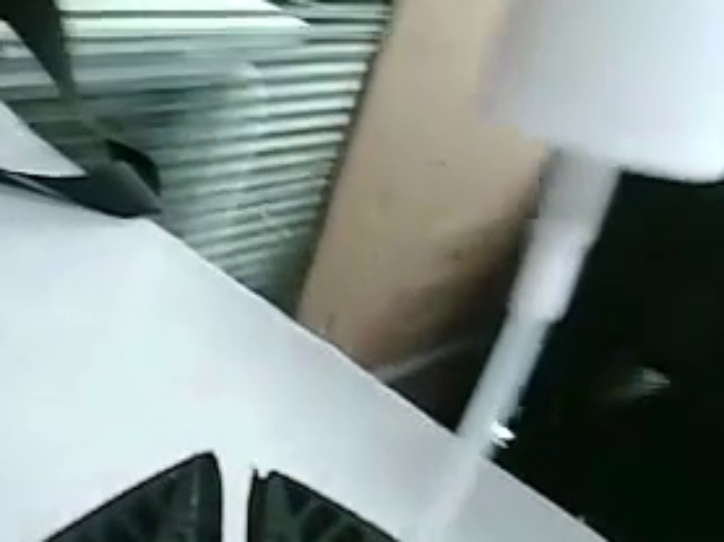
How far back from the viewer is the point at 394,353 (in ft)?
5.017

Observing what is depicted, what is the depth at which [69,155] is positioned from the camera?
0.756 metres

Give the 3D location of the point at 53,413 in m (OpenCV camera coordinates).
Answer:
(-0.141, 0.065, 0.526)

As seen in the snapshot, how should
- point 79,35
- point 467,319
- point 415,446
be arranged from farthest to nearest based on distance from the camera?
point 467,319, point 79,35, point 415,446

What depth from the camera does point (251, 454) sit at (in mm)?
542

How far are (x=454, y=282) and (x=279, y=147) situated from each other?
44.8cm

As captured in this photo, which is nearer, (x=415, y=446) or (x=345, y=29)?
(x=415, y=446)

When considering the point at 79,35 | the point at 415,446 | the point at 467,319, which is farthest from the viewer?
the point at 467,319

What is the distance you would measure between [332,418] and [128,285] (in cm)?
14.2

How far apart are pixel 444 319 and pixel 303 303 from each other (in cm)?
33.7

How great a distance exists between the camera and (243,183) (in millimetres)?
1181

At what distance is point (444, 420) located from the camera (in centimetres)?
177.1

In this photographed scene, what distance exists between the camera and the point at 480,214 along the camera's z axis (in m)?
1.527

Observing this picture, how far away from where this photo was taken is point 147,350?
592mm

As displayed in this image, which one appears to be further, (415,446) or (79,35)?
(79,35)

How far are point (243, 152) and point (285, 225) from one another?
0.399ft

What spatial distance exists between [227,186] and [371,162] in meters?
0.178

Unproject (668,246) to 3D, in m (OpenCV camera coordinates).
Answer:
(0.155, -0.012, 0.608)

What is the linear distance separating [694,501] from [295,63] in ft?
2.103

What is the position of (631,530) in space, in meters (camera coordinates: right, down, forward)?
(0.156, 0.151, 0.689)

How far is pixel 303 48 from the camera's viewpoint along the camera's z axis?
114.0cm

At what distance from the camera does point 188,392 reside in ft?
1.871
